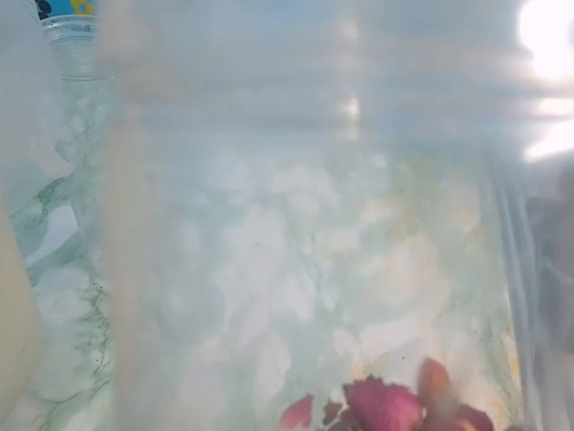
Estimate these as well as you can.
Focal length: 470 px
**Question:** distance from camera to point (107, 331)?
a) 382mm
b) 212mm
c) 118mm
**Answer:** a

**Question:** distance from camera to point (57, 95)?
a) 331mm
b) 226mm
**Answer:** b

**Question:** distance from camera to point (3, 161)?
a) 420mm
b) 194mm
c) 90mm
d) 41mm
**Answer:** b

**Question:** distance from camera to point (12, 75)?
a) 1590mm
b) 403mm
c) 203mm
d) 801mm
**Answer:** c

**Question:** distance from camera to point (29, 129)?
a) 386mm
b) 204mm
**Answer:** b

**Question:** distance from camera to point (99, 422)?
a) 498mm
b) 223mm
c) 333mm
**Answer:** c

